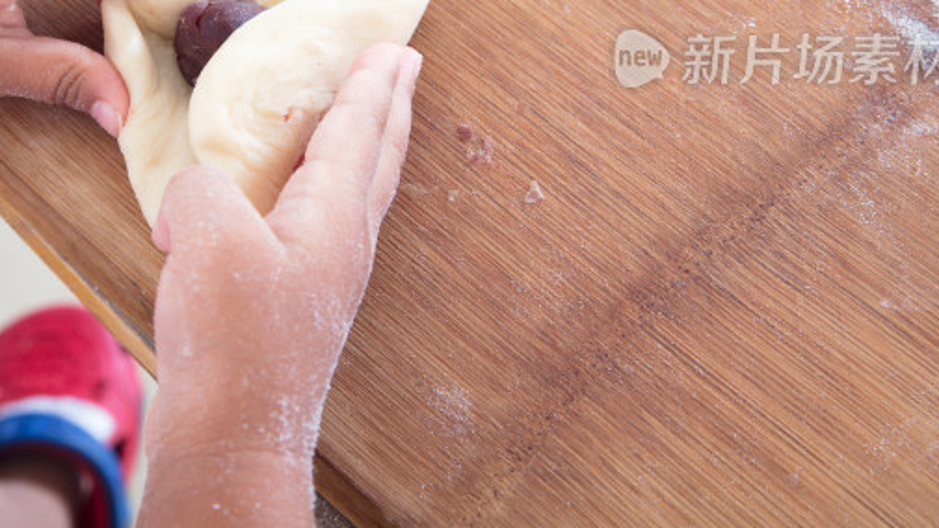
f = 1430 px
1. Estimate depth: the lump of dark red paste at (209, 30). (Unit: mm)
411 millimeters.
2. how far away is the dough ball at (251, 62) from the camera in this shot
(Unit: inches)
Close to 15.6 inches.
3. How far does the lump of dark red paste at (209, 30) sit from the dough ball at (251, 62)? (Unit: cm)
That's roughly 2.1 centimeters.
